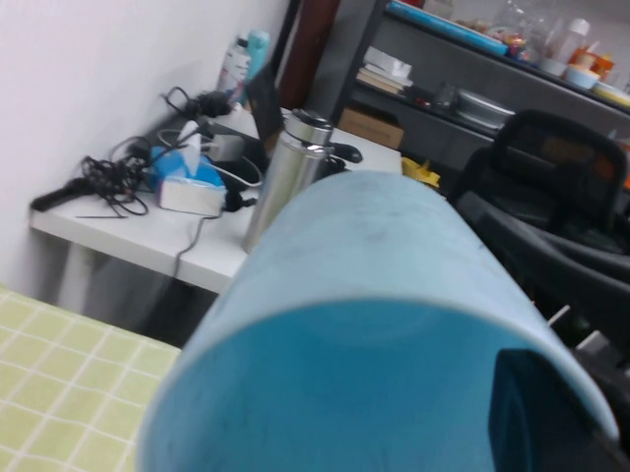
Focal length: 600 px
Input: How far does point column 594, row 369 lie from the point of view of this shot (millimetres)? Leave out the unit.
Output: 103
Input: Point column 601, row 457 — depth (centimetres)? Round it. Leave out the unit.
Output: 8
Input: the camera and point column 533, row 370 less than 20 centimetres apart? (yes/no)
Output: yes
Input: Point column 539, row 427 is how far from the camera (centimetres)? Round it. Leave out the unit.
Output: 9
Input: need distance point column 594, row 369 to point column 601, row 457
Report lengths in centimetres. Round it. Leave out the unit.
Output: 3
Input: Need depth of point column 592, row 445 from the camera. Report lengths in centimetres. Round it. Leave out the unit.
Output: 8
